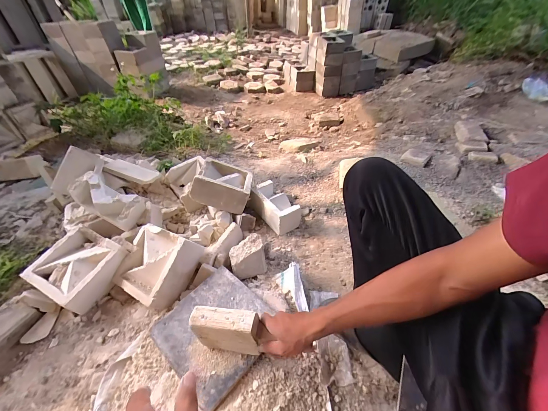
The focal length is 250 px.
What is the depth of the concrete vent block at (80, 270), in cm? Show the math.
Endpoints: (109, 239), (60, 306)
Physical size: about 25.7 cm
Apparent size = sqrt((109 - 60)^2 + (306 - 239)^2) = 83 px
Distance from the camera = focal length * physical size / apparent size = 250 * 25.7 / 83 = 77.4 cm
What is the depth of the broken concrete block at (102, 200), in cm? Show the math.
Endpoints: (75, 180), (139, 218)
Physical size: about 25.4 cm
Apparent size = sqrt((139 - 75)^2 + (218 - 180)^2) = 74 px
Distance from the camera = focal length * physical size / apparent size = 250 * 25.4 / 74 = 85.8 cm
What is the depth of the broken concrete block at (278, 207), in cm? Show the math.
Endpoints: (255, 186), (296, 228)
Physical size: about 23.1 cm
Apparent size = sqrt((296 - 255)^2 + (228 - 186)^2) = 59 px
Distance from the camera = focal length * physical size / apparent size = 250 * 23.1 / 59 = 97.9 cm
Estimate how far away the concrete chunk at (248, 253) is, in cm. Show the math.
Endpoints: (251, 233), (259, 275)
Physical size: about 13.6 cm
Apparent size = sqrt((259 - 251)^2 + (275 - 233)^2) = 43 px
Distance from the camera = focal length * physical size / apparent size = 250 * 13.6 / 43 = 79.1 cm
